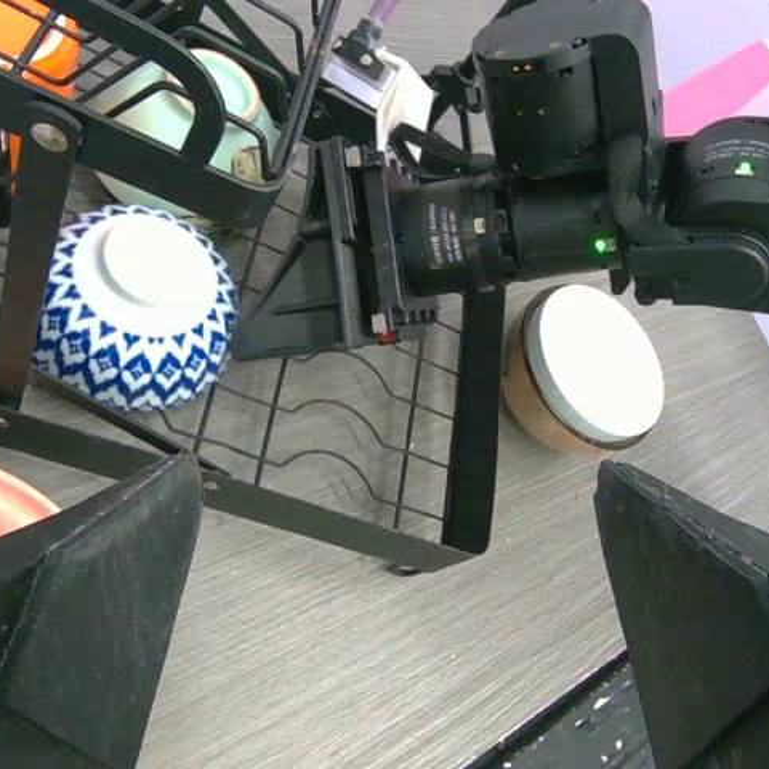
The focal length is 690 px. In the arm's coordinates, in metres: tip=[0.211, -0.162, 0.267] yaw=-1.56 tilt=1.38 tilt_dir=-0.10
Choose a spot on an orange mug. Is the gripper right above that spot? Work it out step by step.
Orange mug: pixel (10, 32)
Spot straight below the gripper: (148, 628)
Gap right in the image: about -0.124 m
Gap up in the image: about 0.231 m
Image right, in the arm's axes = (cos(yaw), sin(yaw)) = (cos(-1.56), sin(-1.56)) = (0.011, -1.000)
Image up, in the arm's axes = (-sin(yaw), cos(yaw)) = (1.000, 0.011)
Move = gap right * image right + gap up * image up = -0.124 * (0.011, -1.000) + 0.231 * (1.000, 0.011) = (0.230, 0.127) m
Target = tip + move = (0.211, -0.162) + (0.230, 0.127) = (0.441, -0.035) m
Length of the move = sqrt(0.230^2 + 0.127^2) = 0.263 m
Lined up (within 0.02 m)? 0.263 >= 0.02, so no
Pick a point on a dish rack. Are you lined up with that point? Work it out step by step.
Dish rack: pixel (386, 492)
Spot straight below the gripper: (148, 628)
Gap right in the image: about 0.129 m
Gap up in the image: about 0.091 m
Image right, in the arm's axes = (cos(yaw), sin(yaw)) = (cos(-1.56), sin(-1.56)) = (0.011, -1.000)
Image up, in the arm's axes = (-sin(yaw), cos(yaw)) = (1.000, 0.011)
Move = gap right * image right + gap up * image up = 0.129 * (0.011, -1.000) + 0.091 * (1.000, 0.011) = (0.092, -0.128) m
Target = tip + move = (0.211, -0.162) + (0.092, -0.128) = (0.303, -0.290) m
Length of the move = sqrt(0.092^2 + (-0.128)^2) = 0.158 m
Lined up (within 0.02 m)? 0.158 >= 0.02, so no
